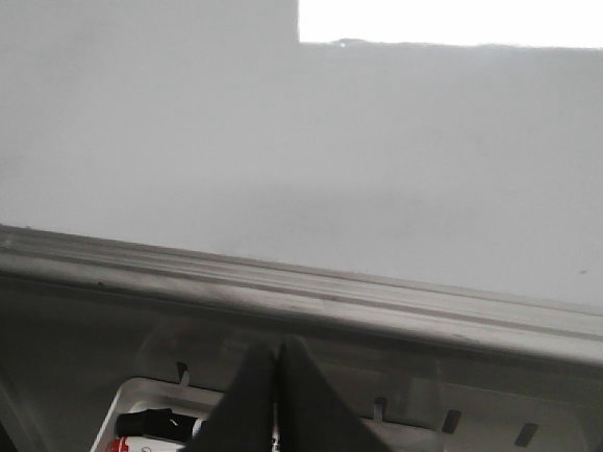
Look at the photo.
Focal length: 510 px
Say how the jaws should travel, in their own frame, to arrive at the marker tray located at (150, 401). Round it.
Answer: 0.08m to the left, 0.14m down, 0.17m forward
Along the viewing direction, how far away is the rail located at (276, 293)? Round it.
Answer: about 0.19m
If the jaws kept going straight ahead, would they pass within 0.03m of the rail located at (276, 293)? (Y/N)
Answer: Y
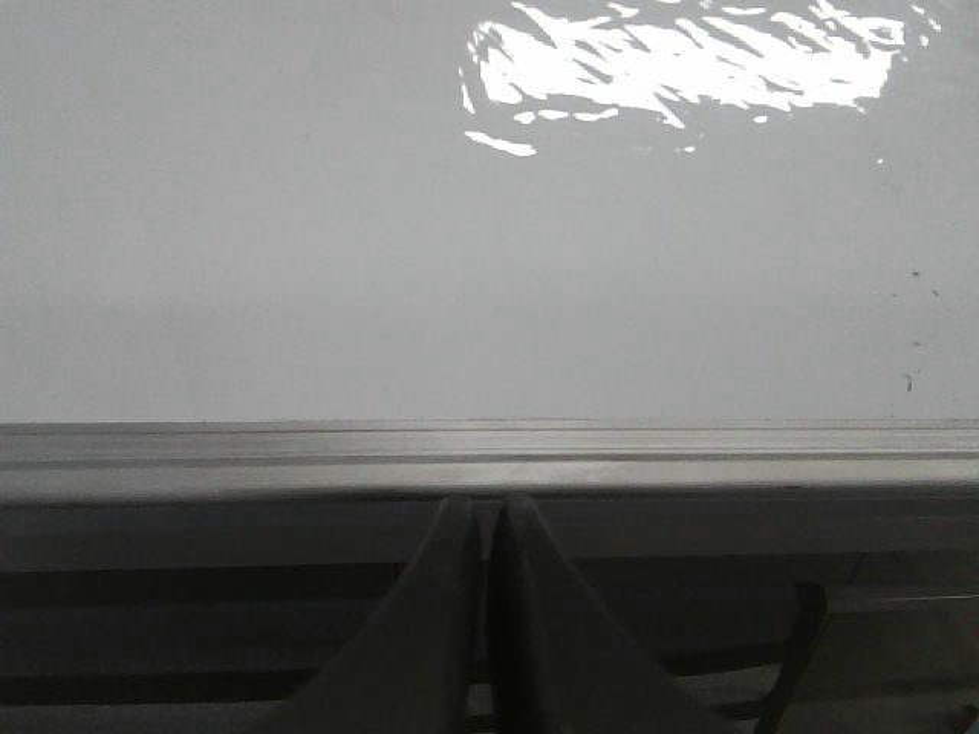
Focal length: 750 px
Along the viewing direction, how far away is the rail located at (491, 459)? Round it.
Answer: about 0.20m
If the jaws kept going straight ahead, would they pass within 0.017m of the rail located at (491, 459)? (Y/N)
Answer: N
